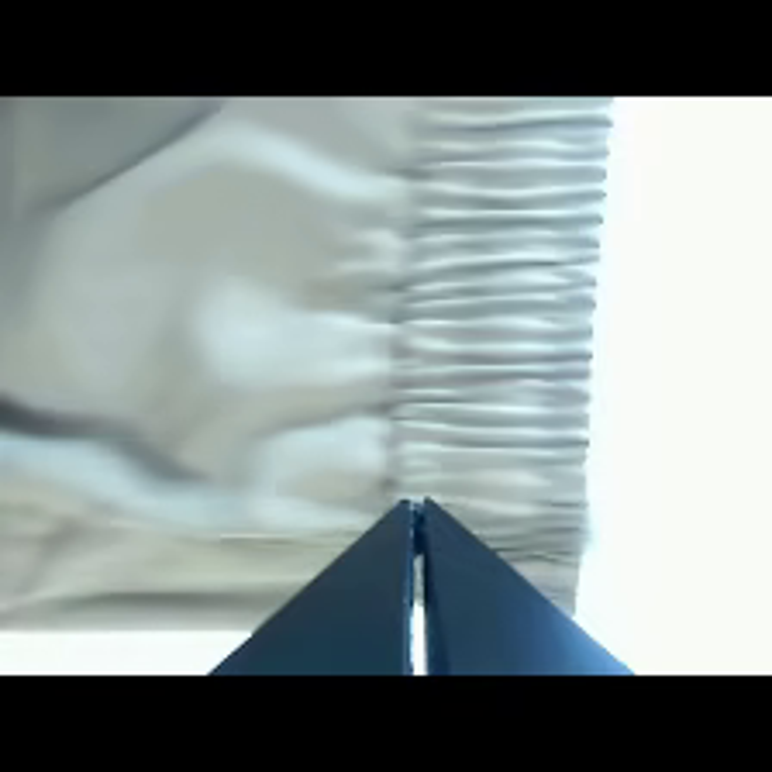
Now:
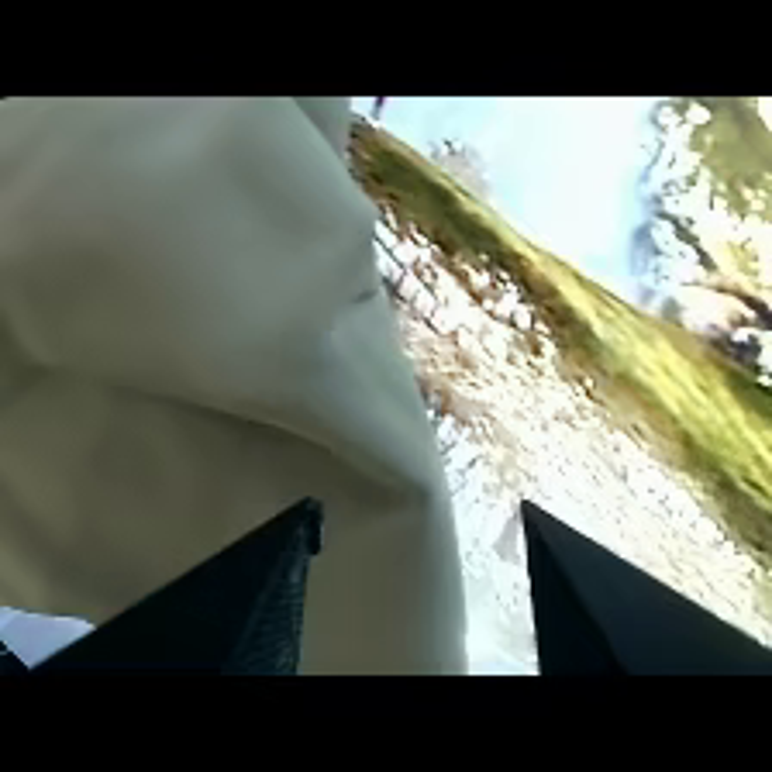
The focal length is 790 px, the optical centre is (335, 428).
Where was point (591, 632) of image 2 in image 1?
on the gripper
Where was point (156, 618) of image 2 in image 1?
on the gripper
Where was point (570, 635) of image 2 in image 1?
on the gripper
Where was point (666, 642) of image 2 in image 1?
on the gripper
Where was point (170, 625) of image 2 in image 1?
on the gripper
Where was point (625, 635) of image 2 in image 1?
on the gripper
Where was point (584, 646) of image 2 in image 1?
on the gripper
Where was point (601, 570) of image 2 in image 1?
on the gripper
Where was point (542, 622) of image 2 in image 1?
on the gripper
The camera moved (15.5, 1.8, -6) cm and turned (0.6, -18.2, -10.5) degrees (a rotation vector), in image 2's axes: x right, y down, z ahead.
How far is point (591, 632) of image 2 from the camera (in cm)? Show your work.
In image 1: it moves with the camera, so can't triangulate
Depth ≈ 12.4 cm
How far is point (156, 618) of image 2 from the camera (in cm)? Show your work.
In image 1: it moves with the camera, so can't triangulate
Depth ≈ 11.2 cm
